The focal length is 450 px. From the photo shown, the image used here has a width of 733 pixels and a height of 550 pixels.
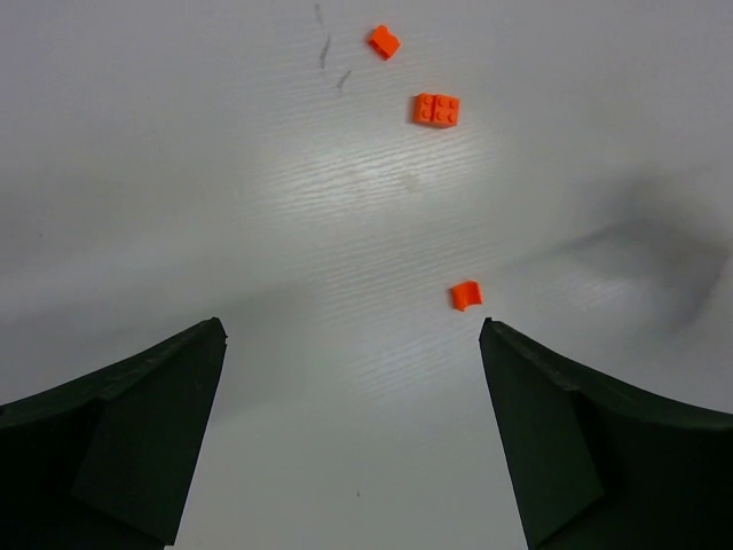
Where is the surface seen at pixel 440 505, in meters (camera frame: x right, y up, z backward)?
(0.050, -0.165, -0.320)

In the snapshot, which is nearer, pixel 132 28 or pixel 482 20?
pixel 132 28

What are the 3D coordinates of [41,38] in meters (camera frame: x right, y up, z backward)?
(-0.151, 0.108, -0.204)

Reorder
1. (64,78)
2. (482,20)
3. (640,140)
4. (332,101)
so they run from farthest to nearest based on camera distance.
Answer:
(640,140), (482,20), (332,101), (64,78)

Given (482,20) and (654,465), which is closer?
(654,465)

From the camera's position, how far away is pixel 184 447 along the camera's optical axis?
118 millimetres

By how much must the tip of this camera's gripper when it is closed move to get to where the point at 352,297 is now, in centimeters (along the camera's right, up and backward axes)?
(-0.5, 0.5, -12.5)

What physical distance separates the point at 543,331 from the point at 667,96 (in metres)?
0.204

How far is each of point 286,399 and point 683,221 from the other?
1.126 feet

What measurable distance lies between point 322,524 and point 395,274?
0.554 feet

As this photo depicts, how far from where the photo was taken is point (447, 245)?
0.292 m

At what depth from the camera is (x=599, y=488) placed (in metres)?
0.074

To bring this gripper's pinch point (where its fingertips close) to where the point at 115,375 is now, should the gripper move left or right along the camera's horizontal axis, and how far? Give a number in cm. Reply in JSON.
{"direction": "left", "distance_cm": 4.8}

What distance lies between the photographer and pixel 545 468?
9.7 cm

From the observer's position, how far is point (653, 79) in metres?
0.333

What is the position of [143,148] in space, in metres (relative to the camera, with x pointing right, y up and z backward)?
(-0.114, 0.064, -0.224)

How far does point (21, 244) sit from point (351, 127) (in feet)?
0.582

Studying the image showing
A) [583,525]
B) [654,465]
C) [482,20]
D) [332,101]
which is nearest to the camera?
[654,465]

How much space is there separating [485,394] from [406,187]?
158mm

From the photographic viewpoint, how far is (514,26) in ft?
0.940

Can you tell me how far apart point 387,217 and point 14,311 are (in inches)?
7.85

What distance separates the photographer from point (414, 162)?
0.276m

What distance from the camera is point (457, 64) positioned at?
277 mm

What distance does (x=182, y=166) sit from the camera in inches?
9.12

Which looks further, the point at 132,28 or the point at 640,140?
the point at 640,140

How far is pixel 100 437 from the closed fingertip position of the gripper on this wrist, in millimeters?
81

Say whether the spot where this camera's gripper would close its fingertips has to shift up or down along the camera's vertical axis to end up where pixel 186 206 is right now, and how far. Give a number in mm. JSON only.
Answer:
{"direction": "up", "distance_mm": 55}
